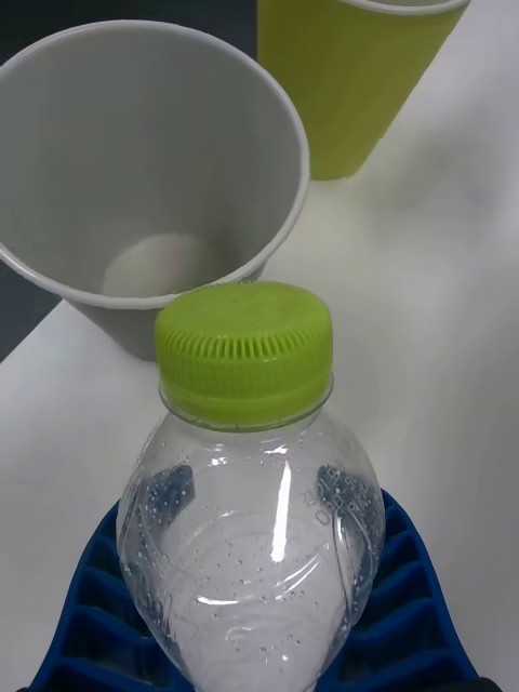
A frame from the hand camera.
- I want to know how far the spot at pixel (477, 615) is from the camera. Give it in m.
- 0.413 meters
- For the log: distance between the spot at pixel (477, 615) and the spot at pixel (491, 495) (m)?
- 0.116 meters
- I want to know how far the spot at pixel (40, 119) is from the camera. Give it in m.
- 0.288 meters
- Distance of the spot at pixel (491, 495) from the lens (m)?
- 0.448 meters
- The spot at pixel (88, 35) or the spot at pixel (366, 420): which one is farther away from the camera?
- the spot at pixel (366, 420)
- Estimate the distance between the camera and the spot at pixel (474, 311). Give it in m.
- 0.510 meters
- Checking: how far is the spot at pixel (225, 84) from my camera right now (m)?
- 0.300 meters
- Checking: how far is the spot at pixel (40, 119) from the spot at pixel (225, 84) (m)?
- 0.130 meters
